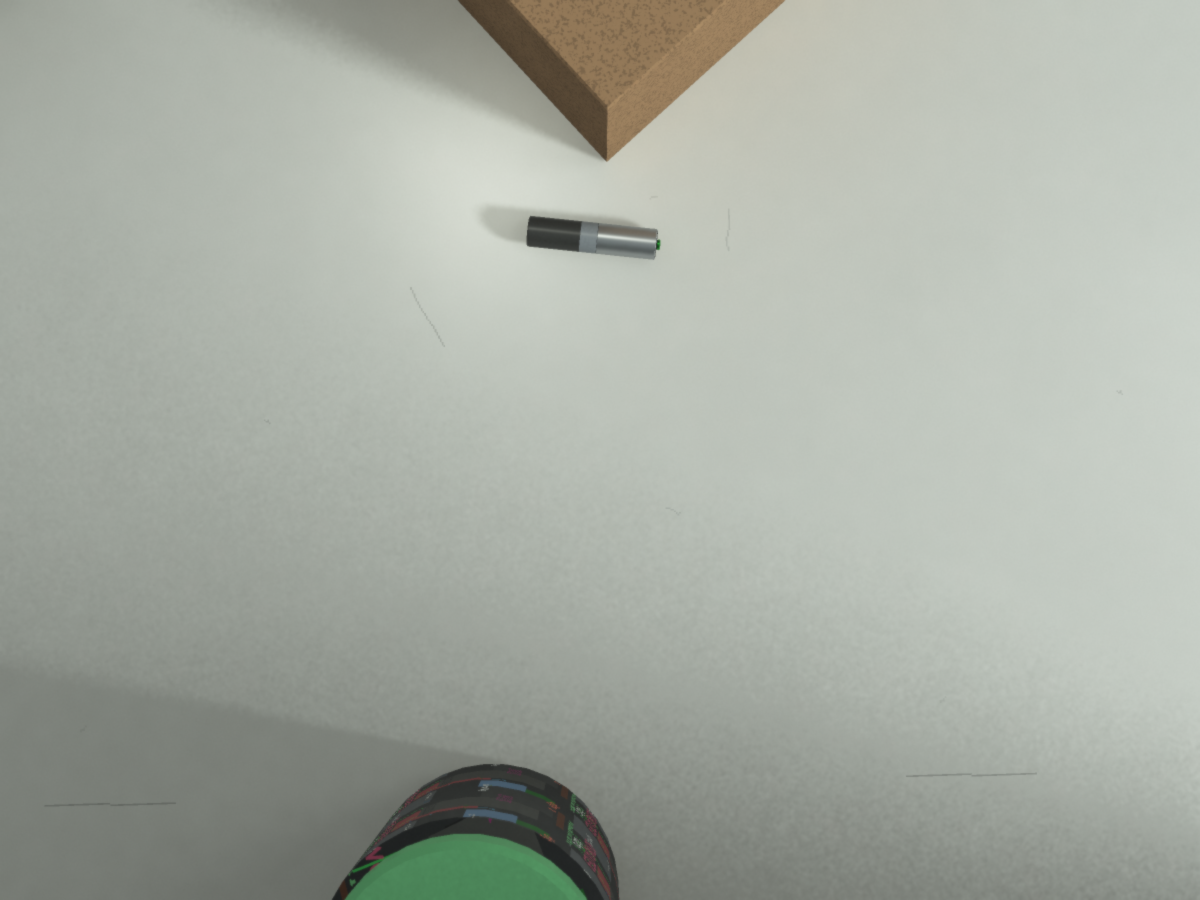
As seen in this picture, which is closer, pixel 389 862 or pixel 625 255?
pixel 389 862

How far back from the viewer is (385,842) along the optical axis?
49.4 cm

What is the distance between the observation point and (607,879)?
53.3 centimetres

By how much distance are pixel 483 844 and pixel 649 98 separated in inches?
9.77

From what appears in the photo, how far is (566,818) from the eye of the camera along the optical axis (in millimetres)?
550

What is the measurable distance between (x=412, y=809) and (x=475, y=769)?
58 millimetres

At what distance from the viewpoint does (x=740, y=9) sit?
58.0cm

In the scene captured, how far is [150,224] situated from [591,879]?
0.919 ft

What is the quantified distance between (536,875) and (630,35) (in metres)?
0.25

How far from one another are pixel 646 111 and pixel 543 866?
0.26 meters

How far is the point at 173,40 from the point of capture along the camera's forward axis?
0.63 metres

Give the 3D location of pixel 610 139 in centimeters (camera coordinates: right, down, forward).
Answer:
(0.3, -10.1, 59.7)

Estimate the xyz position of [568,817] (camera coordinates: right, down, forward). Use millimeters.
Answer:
(-10, 112, 555)

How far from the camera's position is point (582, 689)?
2.033 ft

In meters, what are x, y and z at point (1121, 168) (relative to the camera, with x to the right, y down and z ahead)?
(0.179, -0.097, 0.628)

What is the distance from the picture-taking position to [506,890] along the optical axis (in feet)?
1.56

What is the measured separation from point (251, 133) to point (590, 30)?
141 mm

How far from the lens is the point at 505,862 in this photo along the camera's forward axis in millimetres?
475

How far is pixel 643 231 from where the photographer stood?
61.8 cm
